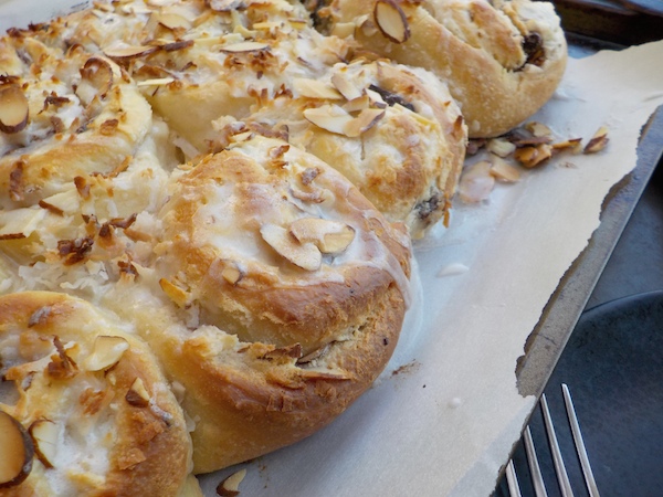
### The sliced almond located at (x=323, y=233) length (inches)?
0.8

### What's the baked pastry located at (x=274, y=295)'s width (inches)?
3.5

### will need to grip the scorched almond piece located at (x=106, y=352), how wide is it
(in inches)
0.3

### Planning a pinch grasp on the sliced almond located at (x=323, y=233): how wide is it (inches)?
0.4

### Kindly provide the distance between the baked pastry located at (x=274, y=295) and the scorched almond piece located at (x=106, y=352). (in inches)
1.9

